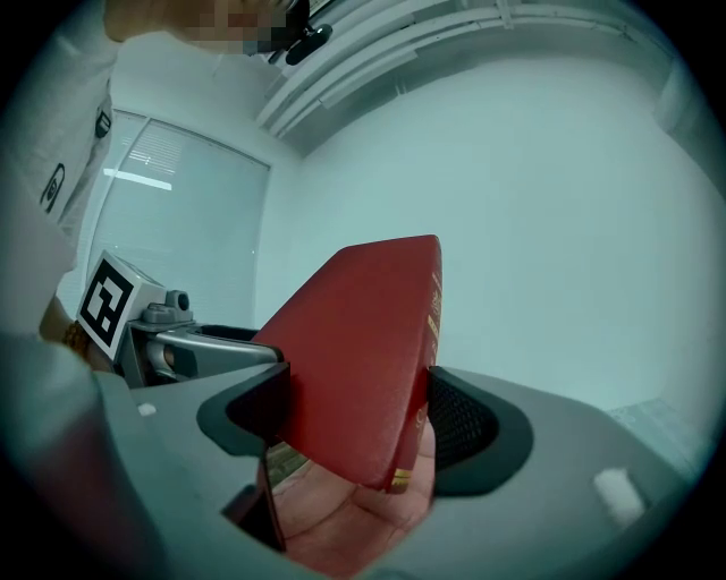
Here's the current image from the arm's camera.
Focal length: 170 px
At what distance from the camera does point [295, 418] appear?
0.08 m
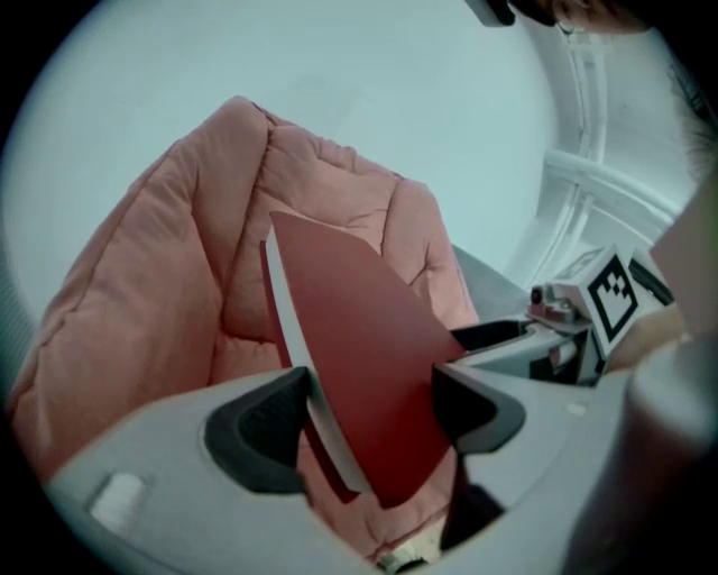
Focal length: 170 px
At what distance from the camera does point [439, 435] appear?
0.07 m
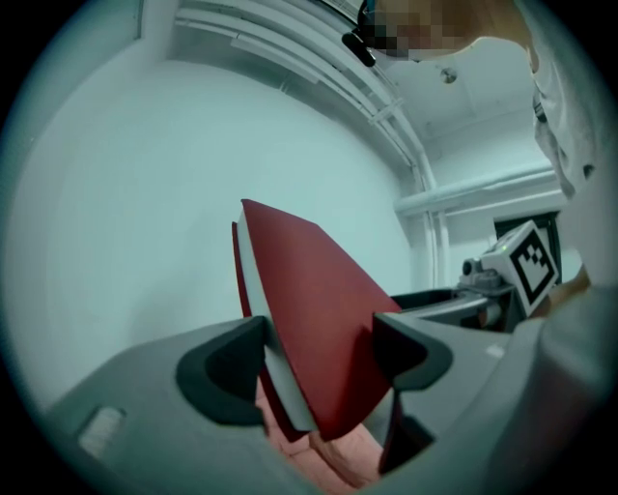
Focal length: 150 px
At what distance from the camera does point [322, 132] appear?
1.06 m
